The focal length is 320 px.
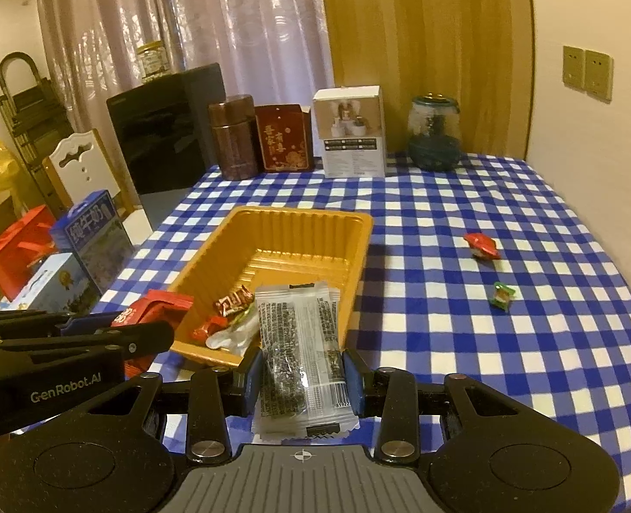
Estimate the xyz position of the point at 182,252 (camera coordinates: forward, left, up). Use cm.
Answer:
(52.5, 22.7, 0.9)

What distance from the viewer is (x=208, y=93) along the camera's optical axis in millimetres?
924

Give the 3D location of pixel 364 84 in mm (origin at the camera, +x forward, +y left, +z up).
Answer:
(682, -117, 407)

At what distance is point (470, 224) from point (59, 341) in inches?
21.89

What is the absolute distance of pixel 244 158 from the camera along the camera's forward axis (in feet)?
2.369

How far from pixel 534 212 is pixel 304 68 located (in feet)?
4.220

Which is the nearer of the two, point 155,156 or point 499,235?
point 499,235

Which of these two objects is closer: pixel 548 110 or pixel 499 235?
pixel 499 235

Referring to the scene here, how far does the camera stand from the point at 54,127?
5.110 ft

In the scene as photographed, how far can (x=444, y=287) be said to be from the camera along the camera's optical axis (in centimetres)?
39.7

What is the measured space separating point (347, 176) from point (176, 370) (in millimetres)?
524

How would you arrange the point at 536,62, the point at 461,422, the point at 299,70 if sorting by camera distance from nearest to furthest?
1. the point at 461,422
2. the point at 536,62
3. the point at 299,70

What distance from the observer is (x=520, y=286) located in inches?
14.88

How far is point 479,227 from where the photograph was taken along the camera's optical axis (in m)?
0.497

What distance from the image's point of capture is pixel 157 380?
8.0 centimetres

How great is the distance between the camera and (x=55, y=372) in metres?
0.078

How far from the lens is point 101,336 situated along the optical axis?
0.399 ft

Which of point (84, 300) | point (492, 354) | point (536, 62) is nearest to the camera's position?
point (492, 354)

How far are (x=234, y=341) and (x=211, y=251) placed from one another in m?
0.137

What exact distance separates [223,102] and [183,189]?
433 mm

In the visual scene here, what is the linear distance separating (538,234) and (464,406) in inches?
20.96

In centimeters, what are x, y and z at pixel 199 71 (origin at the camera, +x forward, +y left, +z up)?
(85.6, 35.6, 59.2)

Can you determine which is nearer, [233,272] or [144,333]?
[144,333]
